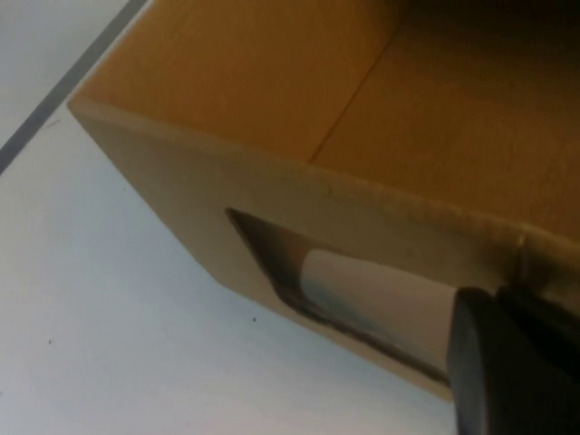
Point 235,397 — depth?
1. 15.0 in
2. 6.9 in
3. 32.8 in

1

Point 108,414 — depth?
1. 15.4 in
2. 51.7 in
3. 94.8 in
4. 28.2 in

1

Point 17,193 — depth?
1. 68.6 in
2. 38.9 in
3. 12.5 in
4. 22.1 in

4

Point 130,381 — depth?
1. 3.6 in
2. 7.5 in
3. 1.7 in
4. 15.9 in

4

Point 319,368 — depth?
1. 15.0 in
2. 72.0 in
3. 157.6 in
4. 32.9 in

1

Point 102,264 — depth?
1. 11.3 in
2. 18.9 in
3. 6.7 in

2

